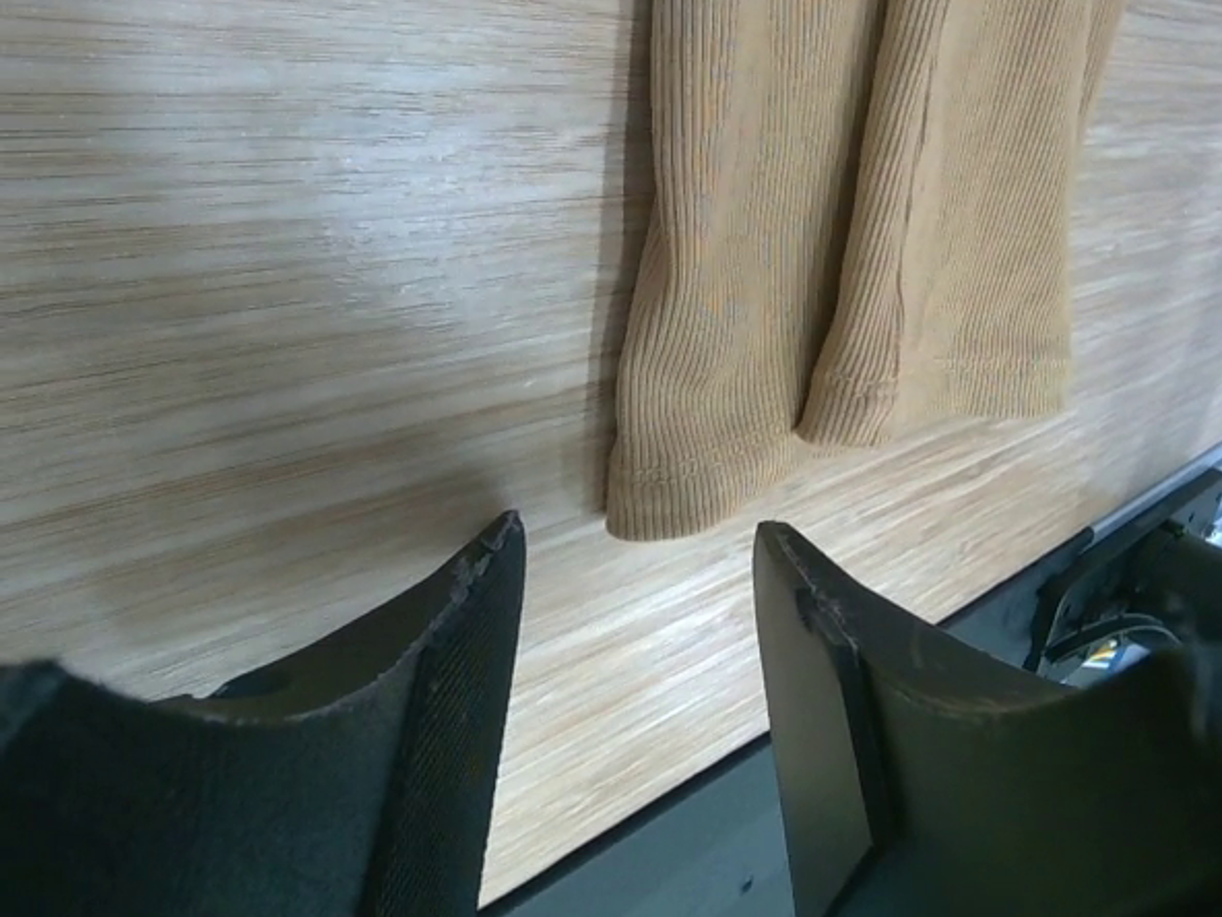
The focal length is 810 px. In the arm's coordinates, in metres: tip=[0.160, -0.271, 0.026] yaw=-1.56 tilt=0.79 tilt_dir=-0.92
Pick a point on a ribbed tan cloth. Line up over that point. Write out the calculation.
Ribbed tan cloth: at (870, 102)
Spot straight below the gripper: (598, 507)
Offset right in the picture ≈ 0.071 m
Offset up in the picture ≈ 0.072 m
Picture right, in the arm's axes = (cos(yaw), sin(yaw)) = (cos(-1.56), sin(-1.56)) = (0.011, -1.000)
Picture up, in the arm's axes = (-sin(yaw), cos(yaw)) = (1.000, 0.011)
Move = offset right × picture right + offset up × picture up = 0.071 × (0.011, -1.000) + 0.072 × (1.000, 0.011) = (0.073, -0.070) m
New position = tip + move = (0.160, -0.271) + (0.073, -0.070) = (0.233, -0.341) m
Length of the move = √(0.073² + (-0.070)²) = 0.101 m
Lined up already (within 0.02 m)? 0.101 ≥ 0.02, so no
